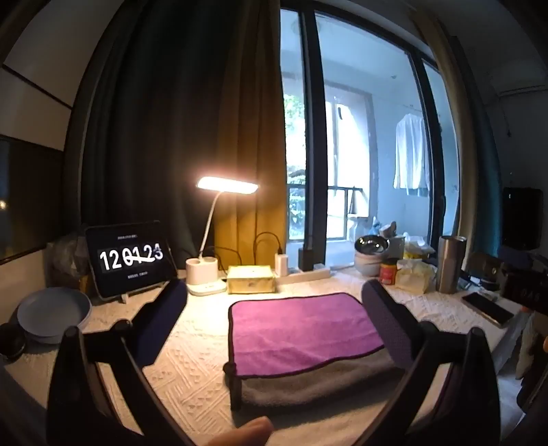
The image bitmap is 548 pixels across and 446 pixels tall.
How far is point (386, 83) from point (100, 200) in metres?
1.722

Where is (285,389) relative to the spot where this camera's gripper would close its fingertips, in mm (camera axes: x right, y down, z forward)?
(17, 175, 70)

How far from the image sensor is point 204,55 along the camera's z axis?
52.0cm

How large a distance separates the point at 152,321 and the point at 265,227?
1.912ft

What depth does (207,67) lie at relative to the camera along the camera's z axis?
540 millimetres

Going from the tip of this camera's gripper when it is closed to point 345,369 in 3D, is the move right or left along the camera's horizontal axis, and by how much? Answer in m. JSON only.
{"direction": "right", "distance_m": 0.100}

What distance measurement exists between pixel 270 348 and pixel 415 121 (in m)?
1.607

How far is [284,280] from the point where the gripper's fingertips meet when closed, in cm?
47.9

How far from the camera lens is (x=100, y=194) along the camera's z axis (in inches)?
19.49

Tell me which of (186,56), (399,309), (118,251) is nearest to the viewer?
(399,309)

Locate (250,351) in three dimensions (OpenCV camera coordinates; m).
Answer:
(-0.034, 0.206, 0.288)

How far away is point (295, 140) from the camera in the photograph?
808 mm

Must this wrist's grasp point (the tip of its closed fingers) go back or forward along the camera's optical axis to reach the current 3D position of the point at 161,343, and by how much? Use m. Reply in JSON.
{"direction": "back", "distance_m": 0.058}

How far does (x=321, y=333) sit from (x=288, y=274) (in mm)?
279

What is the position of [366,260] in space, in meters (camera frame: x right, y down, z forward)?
(0.285, 0.115, 0.578)

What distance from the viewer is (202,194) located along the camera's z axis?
60.2 centimetres

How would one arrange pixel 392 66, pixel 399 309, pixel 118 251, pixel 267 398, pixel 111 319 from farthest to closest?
pixel 392 66 > pixel 118 251 > pixel 111 319 > pixel 267 398 > pixel 399 309

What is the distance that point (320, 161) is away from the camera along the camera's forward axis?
774 mm

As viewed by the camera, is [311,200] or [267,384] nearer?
[267,384]

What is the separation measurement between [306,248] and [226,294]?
271 mm

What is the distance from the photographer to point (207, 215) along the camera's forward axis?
0.623m

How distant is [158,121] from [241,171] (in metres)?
0.307

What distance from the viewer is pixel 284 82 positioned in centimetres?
76.1

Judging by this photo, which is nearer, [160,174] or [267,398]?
[267,398]

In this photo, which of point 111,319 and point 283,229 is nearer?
point 111,319

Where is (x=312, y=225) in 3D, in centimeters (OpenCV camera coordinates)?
(15.6, 1.3, 79.5)

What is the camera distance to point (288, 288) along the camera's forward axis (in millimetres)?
563
